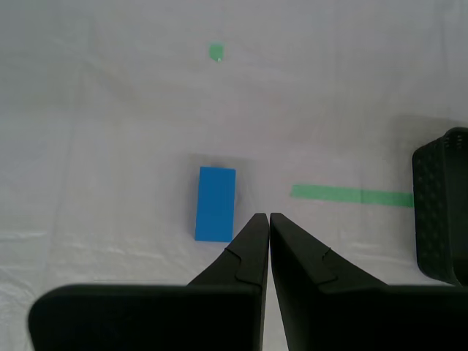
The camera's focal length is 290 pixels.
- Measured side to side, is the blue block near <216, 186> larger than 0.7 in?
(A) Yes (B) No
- A
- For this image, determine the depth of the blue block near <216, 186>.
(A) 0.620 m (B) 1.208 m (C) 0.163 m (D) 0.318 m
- D
